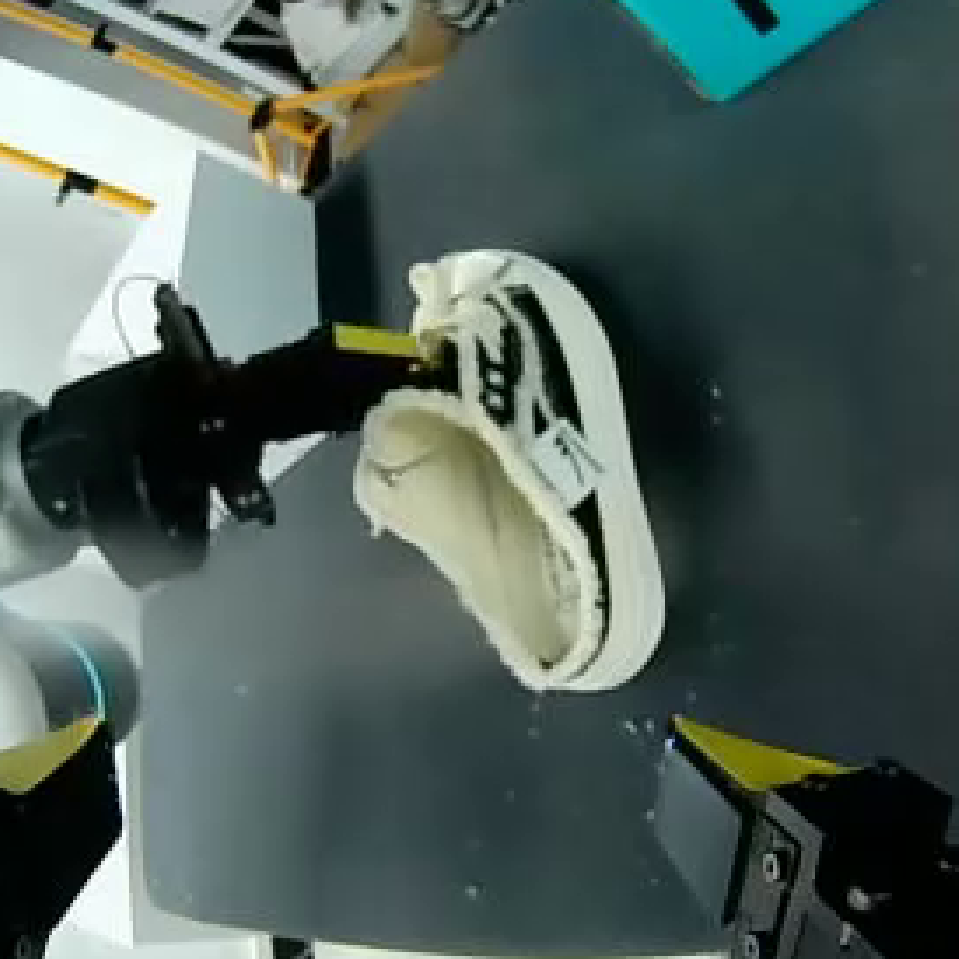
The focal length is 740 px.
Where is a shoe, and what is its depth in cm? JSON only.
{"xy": [512, 470], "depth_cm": 31.2}
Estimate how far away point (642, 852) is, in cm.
29.4
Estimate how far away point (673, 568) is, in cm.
32.4
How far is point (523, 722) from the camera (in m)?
0.371
